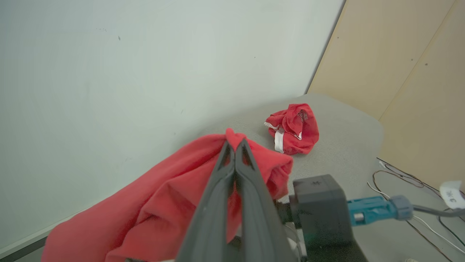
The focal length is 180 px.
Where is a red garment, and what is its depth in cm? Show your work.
Pixel: (292, 126)
Edges: (274, 139), (316, 121)
Size in pixels = √((316 - 274)² + (139 - 121)²) = 46 px
Physical size ≈ 13.5 cm
Distance = focal length × physical size / size in pixels = 180 × 13.5 / 46 = 52.8 cm
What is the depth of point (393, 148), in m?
1.143
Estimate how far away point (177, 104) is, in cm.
61.2
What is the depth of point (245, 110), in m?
0.937
